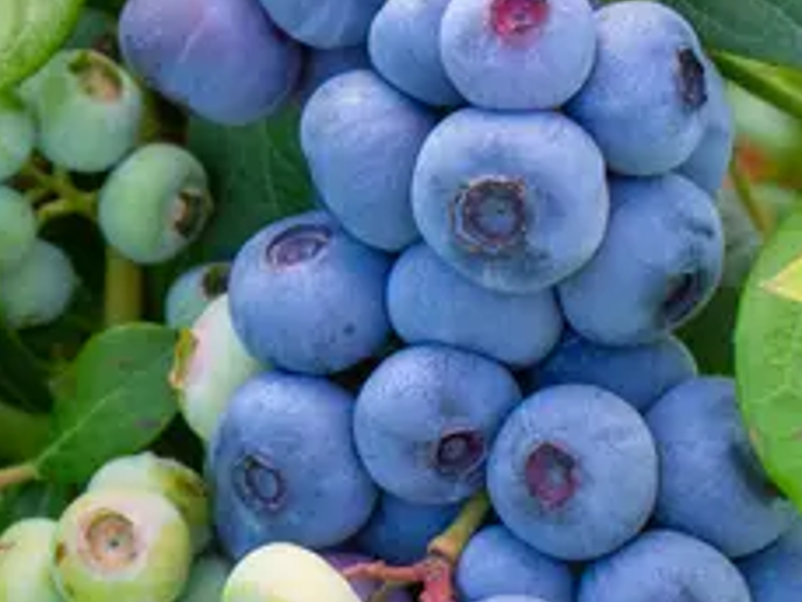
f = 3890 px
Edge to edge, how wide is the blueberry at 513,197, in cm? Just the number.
1.7
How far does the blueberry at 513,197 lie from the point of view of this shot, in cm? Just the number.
33.3
